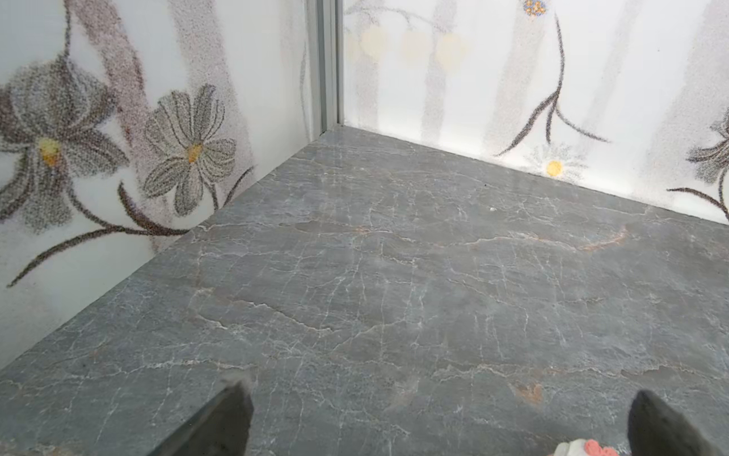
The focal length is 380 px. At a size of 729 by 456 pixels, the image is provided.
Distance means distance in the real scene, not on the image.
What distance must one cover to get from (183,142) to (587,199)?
0.408 m

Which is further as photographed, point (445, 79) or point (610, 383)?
point (445, 79)

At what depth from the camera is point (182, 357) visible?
0.842 ft

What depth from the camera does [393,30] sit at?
0.457 meters

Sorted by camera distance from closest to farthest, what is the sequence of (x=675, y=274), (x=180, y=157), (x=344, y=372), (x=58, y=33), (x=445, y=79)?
(x=344, y=372)
(x=58, y=33)
(x=675, y=274)
(x=180, y=157)
(x=445, y=79)

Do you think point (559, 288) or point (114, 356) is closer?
point (114, 356)

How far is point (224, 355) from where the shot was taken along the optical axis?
25.6 cm

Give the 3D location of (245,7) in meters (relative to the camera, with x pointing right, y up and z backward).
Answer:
(-0.113, 0.202, -0.380)

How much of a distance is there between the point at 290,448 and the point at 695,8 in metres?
0.490

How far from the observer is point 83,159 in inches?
11.98

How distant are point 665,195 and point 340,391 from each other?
1.430 feet

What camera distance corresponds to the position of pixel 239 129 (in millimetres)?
425

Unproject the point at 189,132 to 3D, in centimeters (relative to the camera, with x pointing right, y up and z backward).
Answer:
(-15.3, 8.2, -37.2)

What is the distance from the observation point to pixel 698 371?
0.231 m

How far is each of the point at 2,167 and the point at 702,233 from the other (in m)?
0.568

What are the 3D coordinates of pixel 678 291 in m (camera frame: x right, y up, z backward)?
(0.265, -0.052, -0.283)

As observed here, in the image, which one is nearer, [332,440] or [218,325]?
[332,440]

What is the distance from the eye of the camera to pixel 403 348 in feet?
0.837

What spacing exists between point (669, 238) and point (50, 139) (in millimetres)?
511

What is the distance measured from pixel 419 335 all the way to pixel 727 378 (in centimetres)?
21.1

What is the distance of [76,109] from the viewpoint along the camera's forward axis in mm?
290

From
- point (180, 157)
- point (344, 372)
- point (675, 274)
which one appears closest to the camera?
point (344, 372)

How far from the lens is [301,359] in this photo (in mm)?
252
